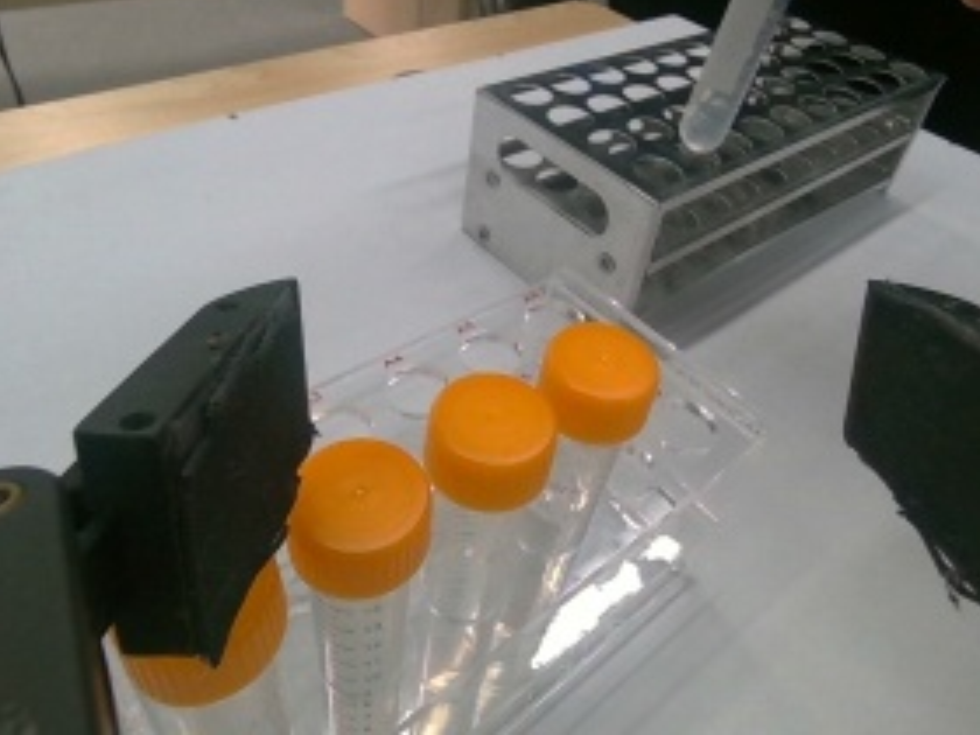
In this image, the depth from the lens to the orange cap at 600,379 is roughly 0.130m.
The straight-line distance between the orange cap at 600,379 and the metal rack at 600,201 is 0.185m.
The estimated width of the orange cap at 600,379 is 0.020m.
